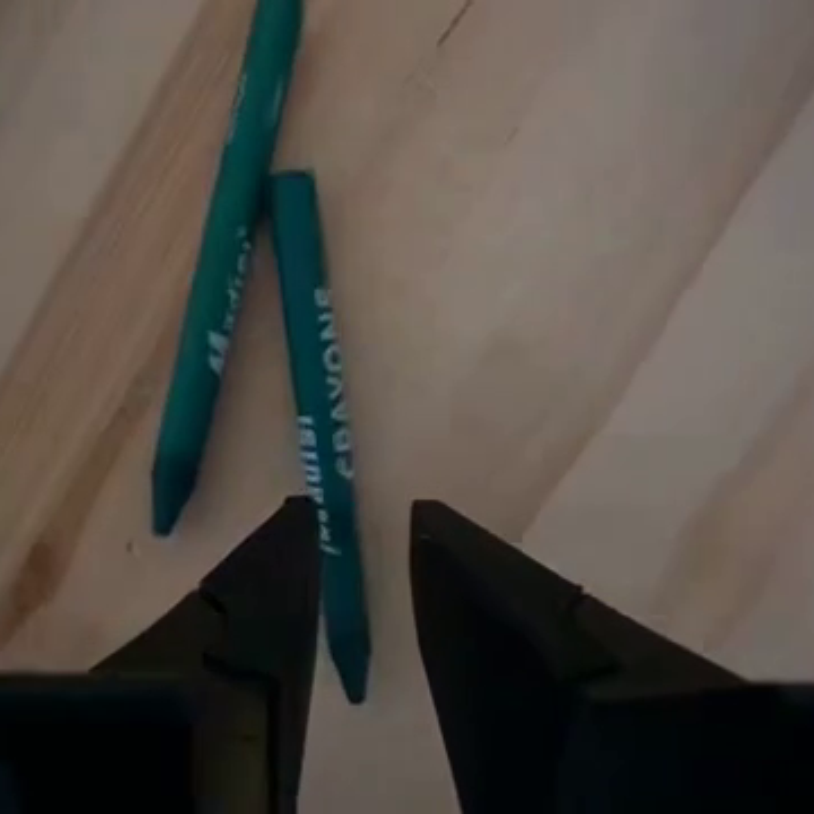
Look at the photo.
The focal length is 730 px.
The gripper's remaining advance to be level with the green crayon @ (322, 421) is 1.4 cm.
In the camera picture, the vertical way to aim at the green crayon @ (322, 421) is up.
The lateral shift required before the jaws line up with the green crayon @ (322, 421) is 0.8 cm to the left.
